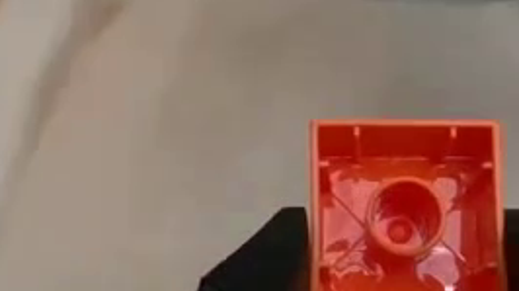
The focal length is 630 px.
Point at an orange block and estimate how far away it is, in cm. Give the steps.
Pixel: (404, 172)
Opposite edges: (313, 219), (502, 219)
Size in pixels = 502 - 313 = 189 px
Physical size ≈ 3.1 cm
Depth = focal length × physical size / size in pixels = 630 × 3.1 / 189 = 10.3 cm
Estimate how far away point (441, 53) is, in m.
0.280
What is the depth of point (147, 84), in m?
0.273
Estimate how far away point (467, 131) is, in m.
0.105
